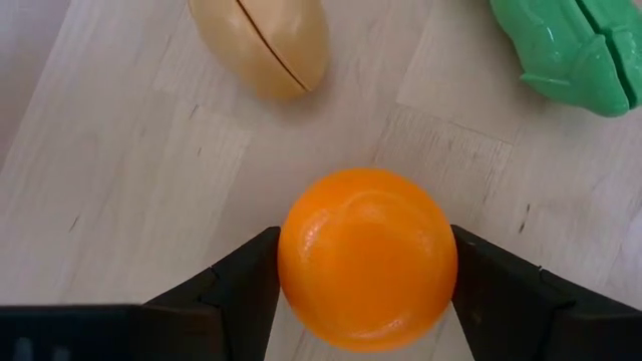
Operator: What's the left-right separation from the fingertips to the orange fruit?
Robot: right by 0.1 cm
Operator: Where does the green pod sit laterally compared with the fingertips?
Robot: right by 6.3 cm
Operator: how far in front of the tool tip is the green pod, along the approach
Robot: about 0.6 cm
Operator: how far away is the orange fruit from the camera in this shot
Robot: about 8.1 cm
Operator: Seen from my wrist camera, is the green pod above or below my line, and how far?
Robot: up by 6.4 cm
